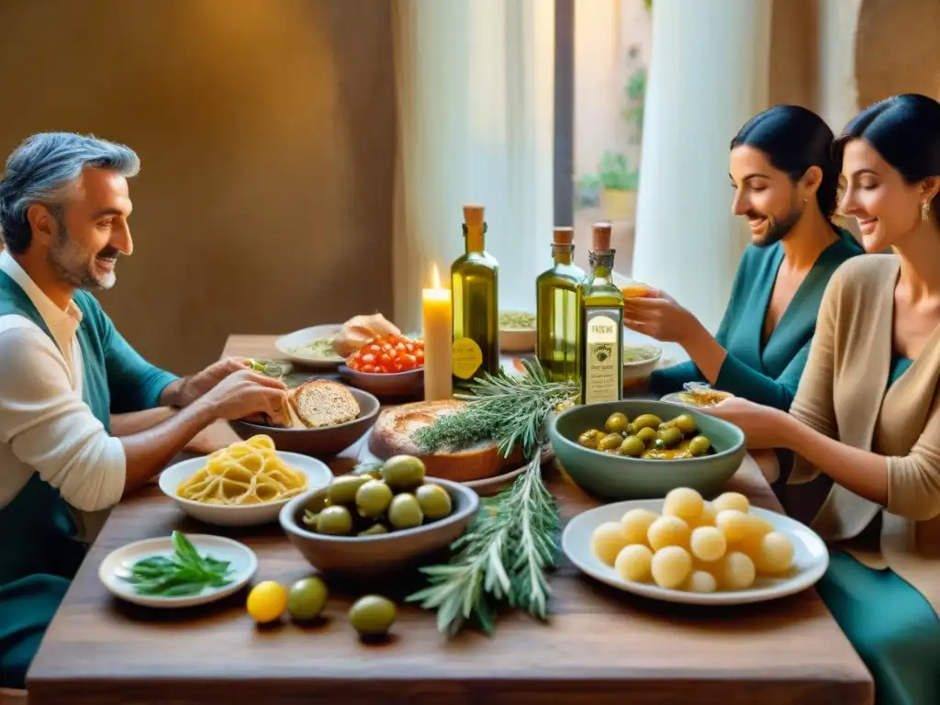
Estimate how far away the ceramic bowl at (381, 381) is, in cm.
197.9
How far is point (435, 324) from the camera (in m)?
1.854
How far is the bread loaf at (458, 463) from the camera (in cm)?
151.9
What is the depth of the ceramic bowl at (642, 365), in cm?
207.0
